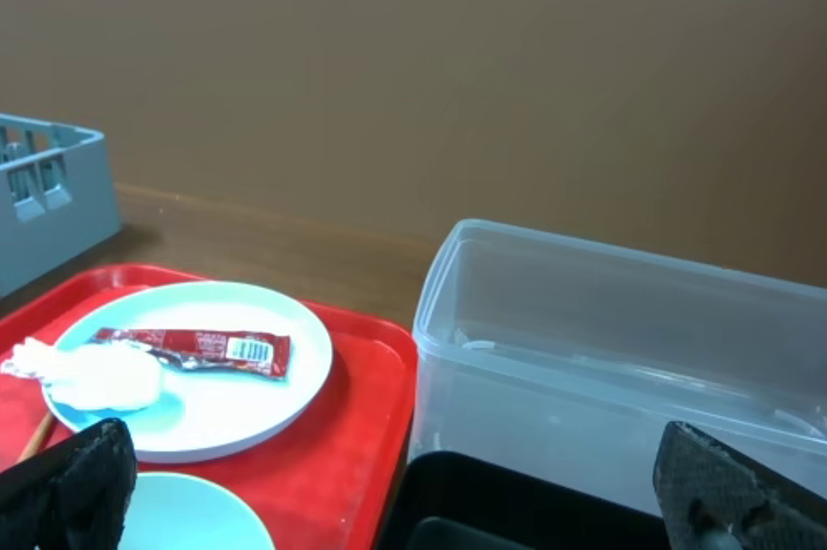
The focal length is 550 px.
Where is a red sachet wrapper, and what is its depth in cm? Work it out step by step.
Location: (193, 350)
Edges: (93, 338), (288, 357)
Span in pixels = sqrt((288 - 93)**2 + (357 - 338)**2) = 196 px
Real span ~ 13.7 cm
Depth = focal length * real span / span in pixels = 550 * 13.7 / 196 = 38.4 cm
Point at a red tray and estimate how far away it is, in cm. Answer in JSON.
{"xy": [312, 477], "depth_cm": 31.1}
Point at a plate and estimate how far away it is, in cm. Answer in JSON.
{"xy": [220, 410], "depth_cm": 34.3}
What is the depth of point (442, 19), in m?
0.535
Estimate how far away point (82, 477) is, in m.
0.079
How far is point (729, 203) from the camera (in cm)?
54.6
